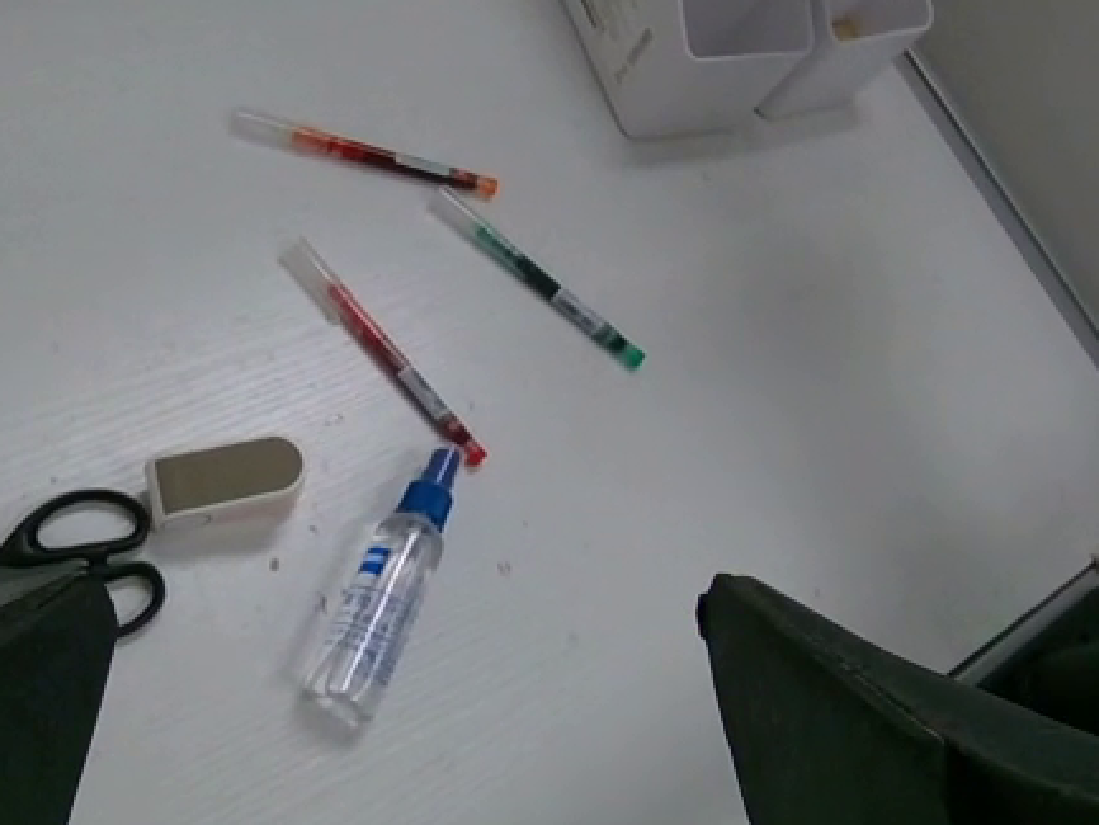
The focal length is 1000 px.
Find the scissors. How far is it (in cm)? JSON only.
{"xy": [24, 562], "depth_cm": 39.5}
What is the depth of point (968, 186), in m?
0.69
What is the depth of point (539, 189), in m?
0.55
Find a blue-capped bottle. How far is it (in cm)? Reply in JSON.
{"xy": [374, 623], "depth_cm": 41.1}
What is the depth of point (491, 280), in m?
0.52
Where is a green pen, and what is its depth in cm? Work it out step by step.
Pixel: (458, 217)
Opposite edges: (436, 196), (639, 366)
Size in pixels = √((639 − 436)² + (366 − 196)²) = 265 px
Physical size ≈ 14.1 cm
Distance = focal length × physical size / size in pixels = 1000 × 14.1 / 265 = 53.2 cm
